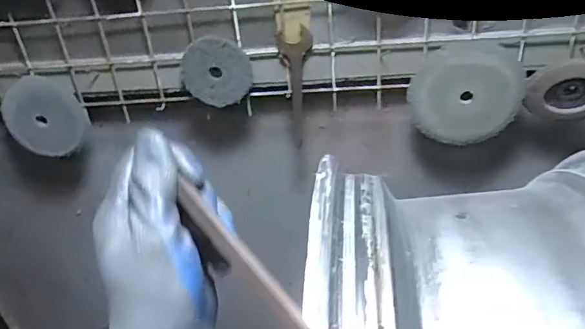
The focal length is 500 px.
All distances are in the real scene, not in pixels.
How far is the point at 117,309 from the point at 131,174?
0.076 metres

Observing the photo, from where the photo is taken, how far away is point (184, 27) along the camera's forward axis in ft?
1.905

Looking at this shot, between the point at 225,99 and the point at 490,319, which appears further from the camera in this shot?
the point at 225,99

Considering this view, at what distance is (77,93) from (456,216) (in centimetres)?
48.2

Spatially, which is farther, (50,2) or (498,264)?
(50,2)

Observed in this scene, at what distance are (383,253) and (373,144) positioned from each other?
402mm

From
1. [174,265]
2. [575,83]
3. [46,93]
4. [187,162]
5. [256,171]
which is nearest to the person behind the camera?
[174,265]

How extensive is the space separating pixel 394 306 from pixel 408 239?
76 millimetres

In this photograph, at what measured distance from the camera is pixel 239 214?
2.506ft

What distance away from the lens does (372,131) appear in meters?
0.679

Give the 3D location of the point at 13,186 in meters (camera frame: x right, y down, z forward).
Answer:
(-0.425, 0.034, 0.761)

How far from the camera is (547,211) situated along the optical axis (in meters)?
0.351

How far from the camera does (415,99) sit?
23.06 inches

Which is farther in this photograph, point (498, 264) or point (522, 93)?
point (522, 93)

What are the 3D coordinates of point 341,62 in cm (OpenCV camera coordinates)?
(5.7, -11.9, 57.9)

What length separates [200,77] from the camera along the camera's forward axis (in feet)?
1.931

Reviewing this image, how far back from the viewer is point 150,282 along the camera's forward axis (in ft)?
0.869

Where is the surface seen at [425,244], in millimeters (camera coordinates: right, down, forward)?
(90, 54, 337)

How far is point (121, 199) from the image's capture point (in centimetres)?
29.2

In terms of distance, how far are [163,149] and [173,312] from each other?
9.3 centimetres

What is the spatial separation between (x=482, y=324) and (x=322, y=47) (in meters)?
0.376

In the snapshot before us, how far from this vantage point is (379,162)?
0.709 meters

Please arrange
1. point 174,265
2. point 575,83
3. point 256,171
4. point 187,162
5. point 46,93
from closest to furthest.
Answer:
point 174,265, point 187,162, point 575,83, point 46,93, point 256,171
